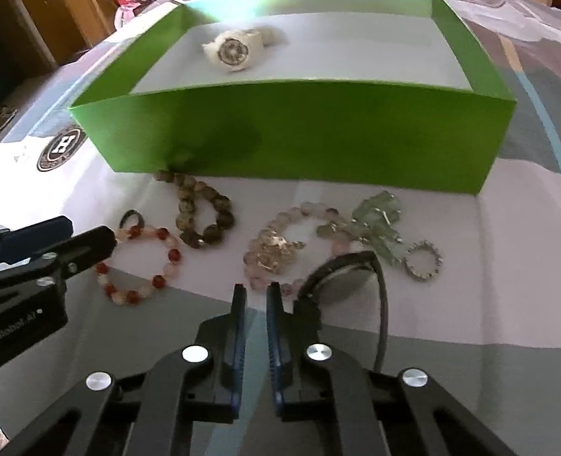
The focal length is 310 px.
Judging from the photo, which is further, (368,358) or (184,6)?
(184,6)

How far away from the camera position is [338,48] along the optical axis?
28.1 cm

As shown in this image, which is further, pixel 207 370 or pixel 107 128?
pixel 107 128

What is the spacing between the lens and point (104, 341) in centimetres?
15.5

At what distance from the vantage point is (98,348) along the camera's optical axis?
0.154m

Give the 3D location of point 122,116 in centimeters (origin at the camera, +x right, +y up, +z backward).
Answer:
(-10.0, 7.1, -17.1)

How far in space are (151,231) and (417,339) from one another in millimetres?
168

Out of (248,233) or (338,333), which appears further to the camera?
(248,233)

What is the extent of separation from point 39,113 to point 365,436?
55.2cm

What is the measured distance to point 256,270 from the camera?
0.168 metres

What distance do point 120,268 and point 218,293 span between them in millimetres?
72

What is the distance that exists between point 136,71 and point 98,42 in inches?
133.27

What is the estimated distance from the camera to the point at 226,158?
0.191 meters

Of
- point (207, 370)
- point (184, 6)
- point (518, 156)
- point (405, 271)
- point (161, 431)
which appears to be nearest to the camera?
point (161, 431)

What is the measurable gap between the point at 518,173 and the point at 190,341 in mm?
239

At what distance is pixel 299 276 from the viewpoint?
0.535 ft

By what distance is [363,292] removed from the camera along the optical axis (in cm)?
15.2

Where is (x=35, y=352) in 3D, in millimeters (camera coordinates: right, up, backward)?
(-168, -90, -154)

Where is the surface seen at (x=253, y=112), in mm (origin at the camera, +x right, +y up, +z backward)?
(-13, 60, -154)

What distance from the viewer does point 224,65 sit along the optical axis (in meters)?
0.276

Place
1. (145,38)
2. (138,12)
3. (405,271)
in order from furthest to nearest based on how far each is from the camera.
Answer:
(138,12), (145,38), (405,271)

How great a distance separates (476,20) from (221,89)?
0.435m

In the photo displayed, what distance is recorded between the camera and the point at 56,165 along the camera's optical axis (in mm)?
263
